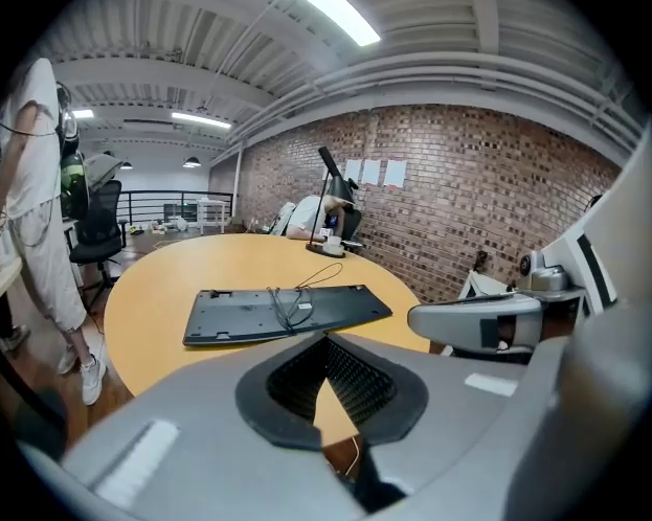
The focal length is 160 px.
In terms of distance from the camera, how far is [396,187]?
1565 mm

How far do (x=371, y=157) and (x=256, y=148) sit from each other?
11.141 ft

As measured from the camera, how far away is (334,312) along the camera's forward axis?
0.338 meters

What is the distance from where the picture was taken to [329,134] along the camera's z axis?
78.47 inches

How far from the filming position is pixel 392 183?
1577mm

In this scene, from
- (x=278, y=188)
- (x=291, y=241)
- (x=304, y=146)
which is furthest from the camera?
(x=278, y=188)

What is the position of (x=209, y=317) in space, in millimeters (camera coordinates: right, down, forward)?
(-203, 101, 231)

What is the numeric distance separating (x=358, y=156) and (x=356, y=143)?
195 mm

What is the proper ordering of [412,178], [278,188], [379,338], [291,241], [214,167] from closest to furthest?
1. [379,338]
2. [291,241]
3. [412,178]
4. [278,188]
5. [214,167]

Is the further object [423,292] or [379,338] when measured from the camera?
[423,292]

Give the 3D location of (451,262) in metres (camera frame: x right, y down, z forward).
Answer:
(1.231, 0.022, 1.319)

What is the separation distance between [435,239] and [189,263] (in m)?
1.838

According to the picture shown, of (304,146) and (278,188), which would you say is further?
(278,188)

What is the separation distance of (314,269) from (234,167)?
5.633 meters

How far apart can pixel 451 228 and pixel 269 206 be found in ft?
10.569

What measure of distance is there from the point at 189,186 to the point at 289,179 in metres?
4.536

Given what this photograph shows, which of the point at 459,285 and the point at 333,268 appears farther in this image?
the point at 459,285

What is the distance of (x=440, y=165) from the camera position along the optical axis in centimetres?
123.5

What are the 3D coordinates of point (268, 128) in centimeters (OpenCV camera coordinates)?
(-138.1, -319.7, 298.9)

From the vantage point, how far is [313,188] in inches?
91.87

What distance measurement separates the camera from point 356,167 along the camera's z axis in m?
1.820

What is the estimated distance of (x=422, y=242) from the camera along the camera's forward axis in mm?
1484

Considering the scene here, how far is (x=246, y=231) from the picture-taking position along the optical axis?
3671mm
